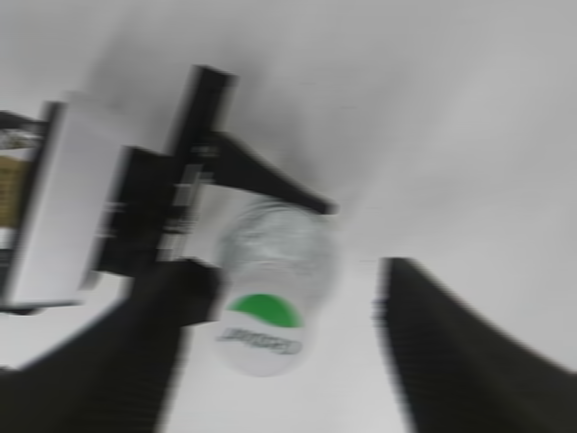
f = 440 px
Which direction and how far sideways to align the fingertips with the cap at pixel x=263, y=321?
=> left: 7mm
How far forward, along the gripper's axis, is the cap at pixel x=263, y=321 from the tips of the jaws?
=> 7mm
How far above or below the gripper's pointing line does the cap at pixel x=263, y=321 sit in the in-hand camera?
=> down: 16mm
